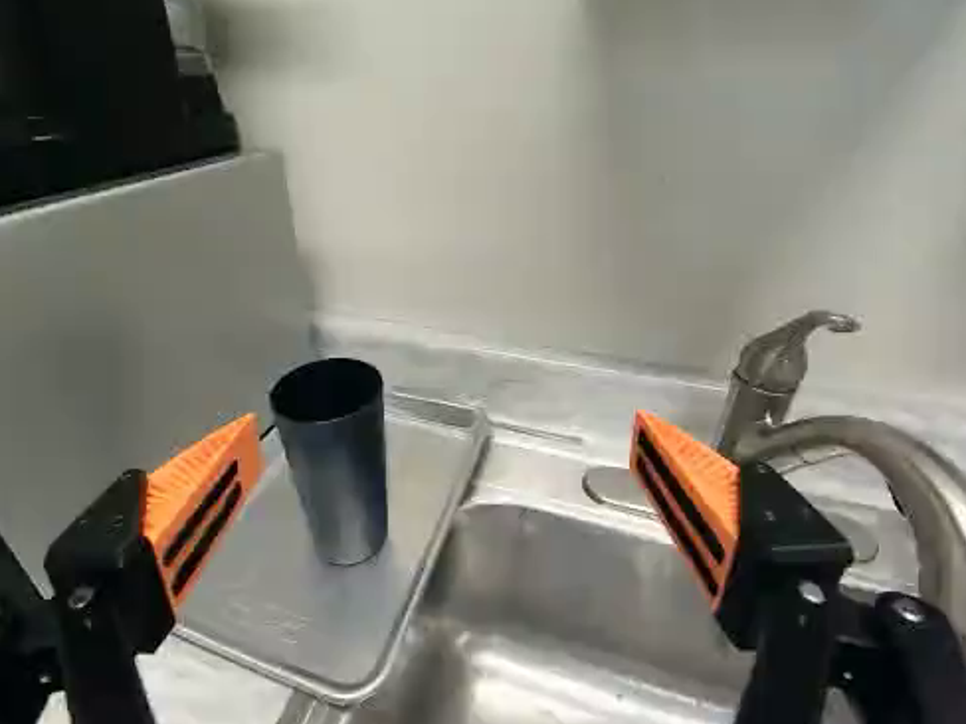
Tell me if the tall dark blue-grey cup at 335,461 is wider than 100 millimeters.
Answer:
No.
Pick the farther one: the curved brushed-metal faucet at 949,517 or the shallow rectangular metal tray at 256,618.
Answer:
shallow rectangular metal tray
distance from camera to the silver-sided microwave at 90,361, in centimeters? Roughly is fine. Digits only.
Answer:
31
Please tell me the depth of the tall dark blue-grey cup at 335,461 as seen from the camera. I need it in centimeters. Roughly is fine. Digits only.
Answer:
35
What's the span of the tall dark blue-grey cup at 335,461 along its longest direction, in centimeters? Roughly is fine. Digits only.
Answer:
18
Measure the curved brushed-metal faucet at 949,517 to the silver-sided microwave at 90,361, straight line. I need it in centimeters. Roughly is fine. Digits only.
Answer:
50
